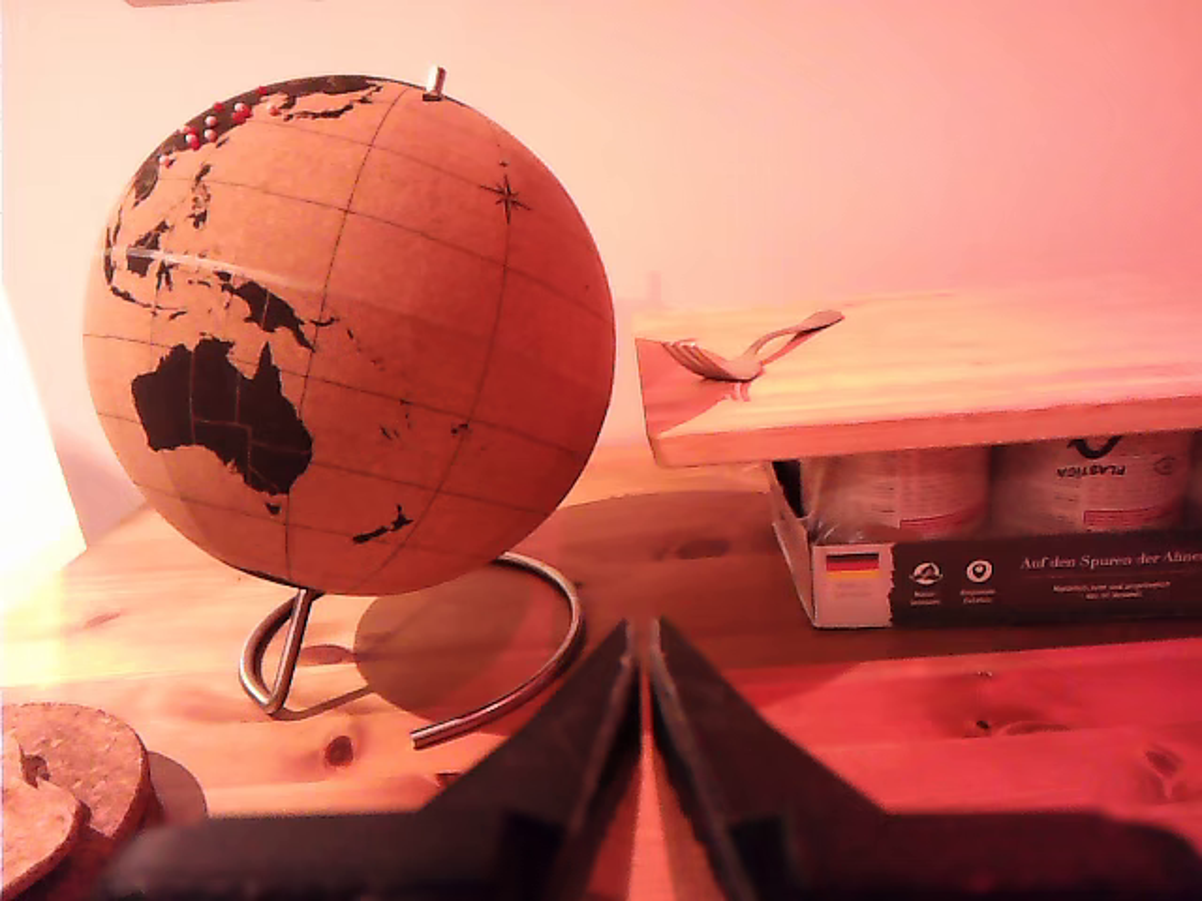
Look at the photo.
- Does the cork globe surpass 9.4 centimetres in width?
- Yes.
- Estimate the camera's range to the cork globe. A rough figure will do. Reply in plain English.
- 33 centimetres, roughly.
